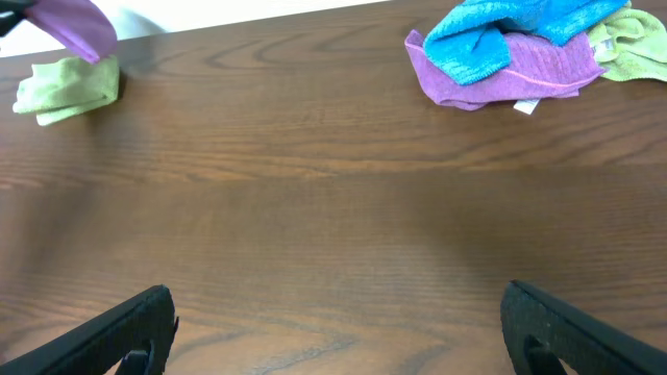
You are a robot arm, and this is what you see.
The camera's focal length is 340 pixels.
> What is the depth value of the point at (458,59)?
around 37.7 centimeters
> Tell me the distance from the viewpoint to the point at (189,122).
around 51.1 centimeters
> Camera distance of the point at (285,99)?
around 49.4 centimeters
> Can you tell how far the point at (430,250) is from the camera?
around 33.8 centimeters
> the camera and the point at (93,205) less than 70 centimeters apart? (yes/no)
yes
> Report the point-to-point distance between the point at (458,59) and the point at (285,99).
around 24.0 centimeters
> What depth does the camera see the point at (335,313) at?
around 32.6 centimeters
> Tell me how far into the scene the point at (40,246) sits, measured from the camera.
around 44.5 centimeters
